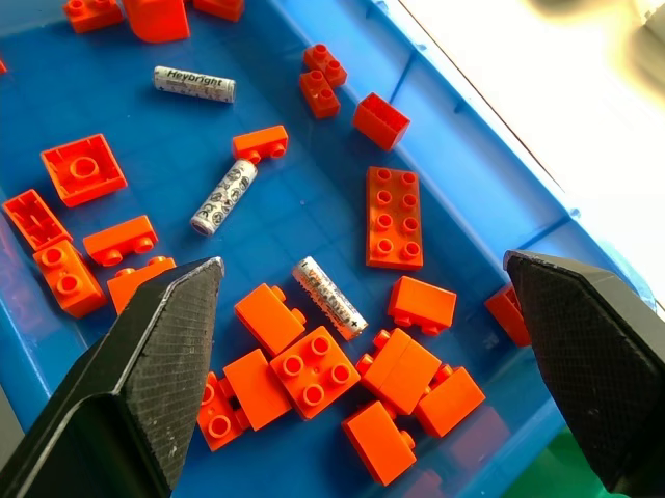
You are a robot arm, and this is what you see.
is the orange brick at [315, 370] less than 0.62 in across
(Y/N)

N

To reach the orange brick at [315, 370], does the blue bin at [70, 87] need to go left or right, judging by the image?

right

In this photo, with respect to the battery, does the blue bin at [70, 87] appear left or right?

left

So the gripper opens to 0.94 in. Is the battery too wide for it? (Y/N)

N

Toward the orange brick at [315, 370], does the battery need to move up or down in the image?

down

